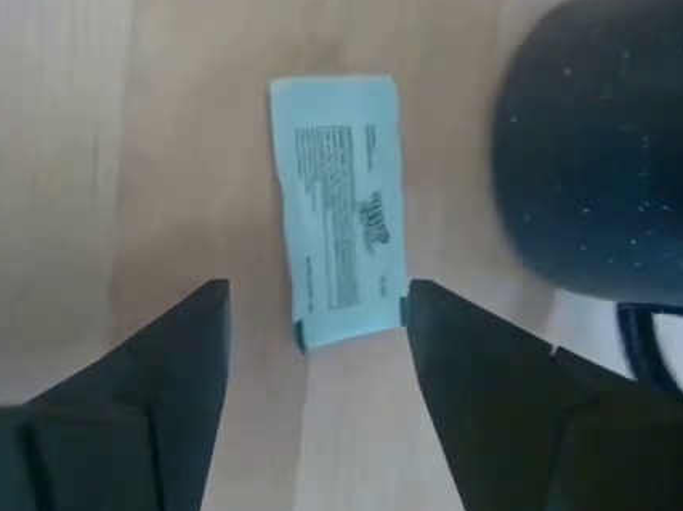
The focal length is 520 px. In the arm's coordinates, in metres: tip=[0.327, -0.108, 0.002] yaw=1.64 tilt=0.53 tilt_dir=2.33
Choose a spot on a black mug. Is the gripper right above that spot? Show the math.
Black mug: pixel (638, 167)
Where the gripper would land: (285, 306)
Error right in the image ≈ 0.062 m
Error up in the image ≈ 0.032 m
Image right, in the arm's axes = (cos(yaw), sin(yaw)) = (cos(1.64), sin(1.64)) = (-0.069, 0.998)
Image up, in the arm's axes = (-sin(yaw), cos(yaw)) = (-0.998, -0.069)
Move = error right × image right + error up × image up = 0.062 × (-0.069, 0.998) + 0.032 × (-0.998, -0.069) = (-0.036, 0.060) m
Target = tip + move = (0.327, -0.108) + (-0.036, 0.060) = (0.291, -0.048) m
Length of the move = √((-0.036)² + 0.060²) = 0.070 m
Lined up (within 0.02 m)? 0.070 ≥ 0.02, so no
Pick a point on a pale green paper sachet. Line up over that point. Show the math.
Pale green paper sachet: pixel (342, 225)
Where the gripper would land: (285, 306)
Error right in the image ≈ 0.014 m
Error up in the image ≈ 0.019 m
Image right, in the arm's axes = (cos(yaw), sin(yaw)) = (cos(1.64), sin(1.64)) = (-0.069, 0.998)
Image up, in the arm's axes = (-sin(yaw), cos(yaw)) = (-0.998, -0.069)
Move = error right × image right + error up × image up = 0.014 × (-0.069, 0.998) + 0.019 × (-0.998, -0.069) = (-0.020, 0.013) m
Target = tip + move = (0.327, -0.108) + (-0.020, 0.013) = (0.307, -0.095) m
Length of the move = √((-0.020)² + 0.013²) = 0.024 m
Lined up before moving (within 0.02 m)? 0.024 ≥ 0.02, so no
